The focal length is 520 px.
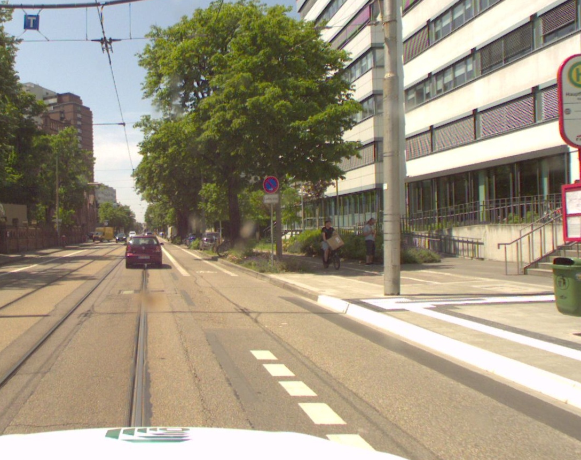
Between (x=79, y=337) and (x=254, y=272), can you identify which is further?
(x=254, y=272)

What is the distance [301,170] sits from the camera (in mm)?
21145

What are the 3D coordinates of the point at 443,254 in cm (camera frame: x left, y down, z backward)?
(-588, 100, -2445)

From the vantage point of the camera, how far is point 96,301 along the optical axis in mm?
10990

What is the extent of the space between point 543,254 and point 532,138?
1128 cm

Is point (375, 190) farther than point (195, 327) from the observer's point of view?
Yes

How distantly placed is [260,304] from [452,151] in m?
23.5

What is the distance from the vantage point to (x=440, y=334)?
7896mm

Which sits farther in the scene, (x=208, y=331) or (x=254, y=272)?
(x=254, y=272)

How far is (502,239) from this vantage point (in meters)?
21.4

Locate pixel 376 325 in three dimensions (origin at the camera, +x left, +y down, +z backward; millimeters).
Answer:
(-1262, 1560, -9349)

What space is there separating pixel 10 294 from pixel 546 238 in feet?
54.3

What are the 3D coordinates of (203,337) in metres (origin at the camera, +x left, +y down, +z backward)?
(1.30, 1.52, -7.41)

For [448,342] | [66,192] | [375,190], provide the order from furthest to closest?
1. [66,192]
2. [375,190]
3. [448,342]

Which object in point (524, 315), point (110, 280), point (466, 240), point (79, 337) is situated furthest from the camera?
point (466, 240)

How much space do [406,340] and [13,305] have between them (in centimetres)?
773

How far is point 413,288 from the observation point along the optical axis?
13.3 metres

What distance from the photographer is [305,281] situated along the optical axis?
50.6 ft

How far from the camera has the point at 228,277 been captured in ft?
57.6

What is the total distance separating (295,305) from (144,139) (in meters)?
21.1

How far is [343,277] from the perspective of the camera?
16.7 meters

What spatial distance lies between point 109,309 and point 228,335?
3.34m

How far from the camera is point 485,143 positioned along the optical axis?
96.9 ft
